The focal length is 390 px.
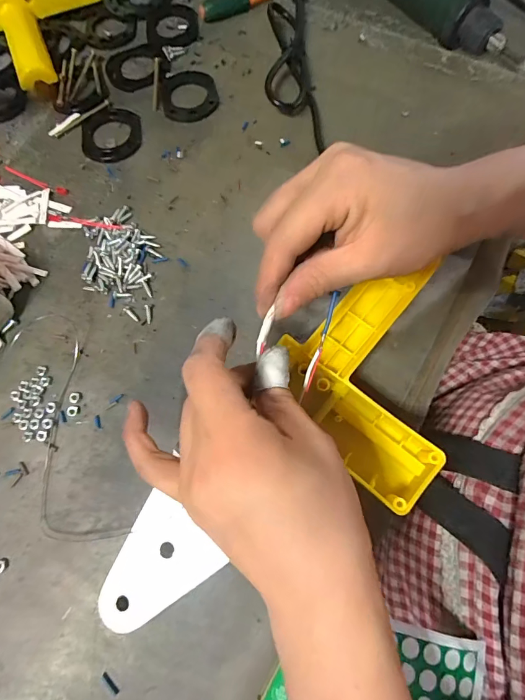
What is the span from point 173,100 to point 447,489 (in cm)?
38.9

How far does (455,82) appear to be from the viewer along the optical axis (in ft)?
1.165

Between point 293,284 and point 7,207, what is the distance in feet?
0.879

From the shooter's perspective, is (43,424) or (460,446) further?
(460,446)

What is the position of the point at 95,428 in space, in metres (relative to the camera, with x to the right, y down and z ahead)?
(-0.111, 0.052, 0.258)

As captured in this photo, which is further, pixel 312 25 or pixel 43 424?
pixel 312 25

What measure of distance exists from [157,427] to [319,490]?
13.9 centimetres

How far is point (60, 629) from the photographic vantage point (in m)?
0.220

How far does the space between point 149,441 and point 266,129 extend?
0.941 ft

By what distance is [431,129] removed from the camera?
1.138ft

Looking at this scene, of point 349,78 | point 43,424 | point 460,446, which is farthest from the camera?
point 349,78

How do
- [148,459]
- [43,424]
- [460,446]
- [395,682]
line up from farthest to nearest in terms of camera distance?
[460,446] > [43,424] > [148,459] > [395,682]

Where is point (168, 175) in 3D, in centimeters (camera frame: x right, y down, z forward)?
(-8.0, -14.8, 32.7)

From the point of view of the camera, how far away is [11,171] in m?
0.327

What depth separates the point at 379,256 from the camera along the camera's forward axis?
7.24 inches

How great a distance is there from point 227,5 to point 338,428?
41.8 cm

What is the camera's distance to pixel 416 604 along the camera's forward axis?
0.279 metres

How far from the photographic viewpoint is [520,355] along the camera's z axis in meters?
0.377

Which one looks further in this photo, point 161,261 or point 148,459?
point 161,261

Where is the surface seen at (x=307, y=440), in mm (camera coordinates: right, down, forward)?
(19, 39, 172)

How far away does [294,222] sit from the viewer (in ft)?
0.576

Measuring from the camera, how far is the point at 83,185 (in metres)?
0.324

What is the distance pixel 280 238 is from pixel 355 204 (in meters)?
0.035
